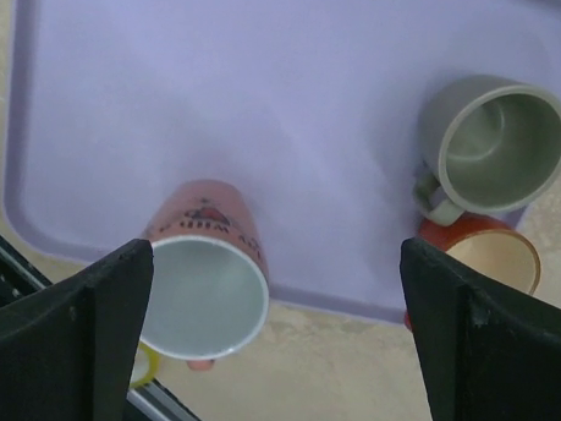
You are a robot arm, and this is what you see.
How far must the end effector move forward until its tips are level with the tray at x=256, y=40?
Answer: Around 14.2 centimetres.
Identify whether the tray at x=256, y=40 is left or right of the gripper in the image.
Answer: Left.
